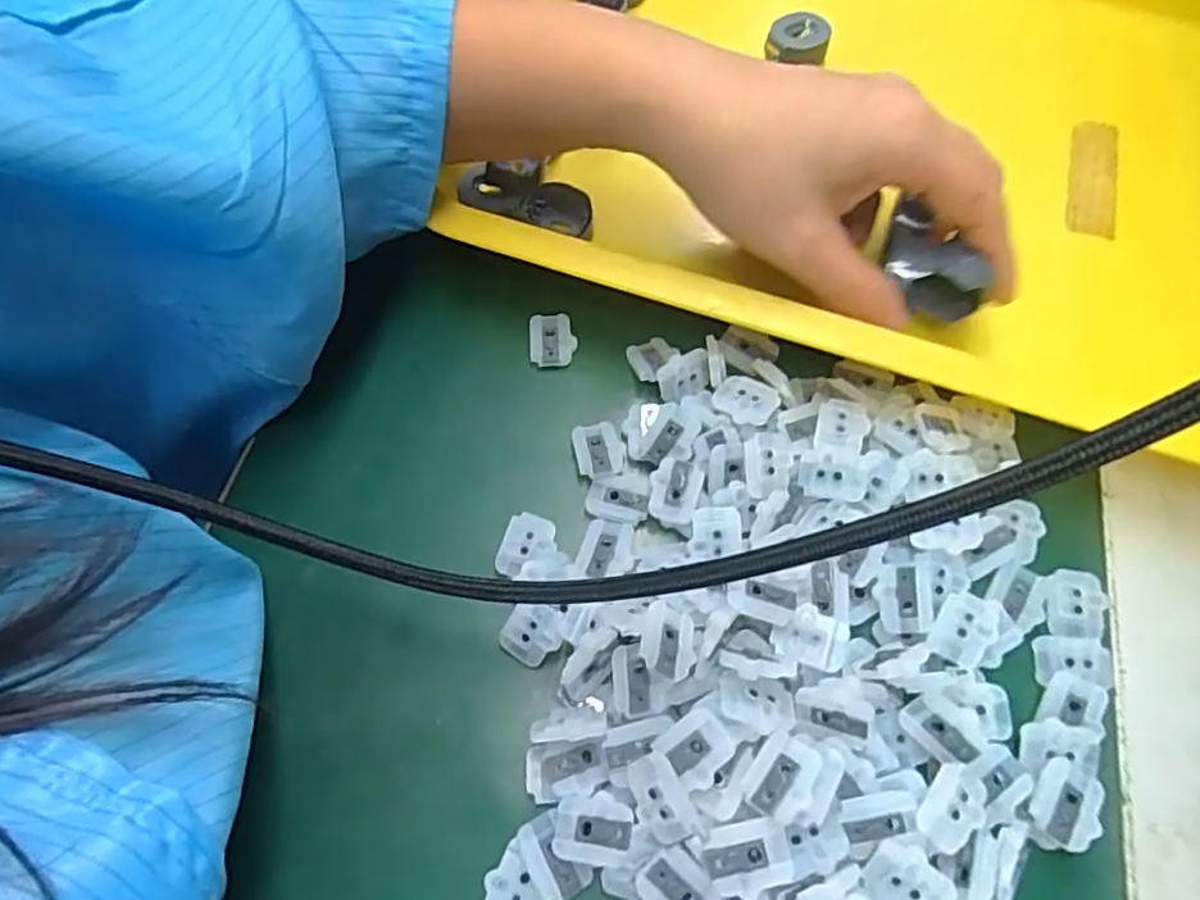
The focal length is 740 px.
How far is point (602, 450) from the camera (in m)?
0.259
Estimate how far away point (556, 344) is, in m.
0.280
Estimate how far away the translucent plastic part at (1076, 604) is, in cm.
23.5
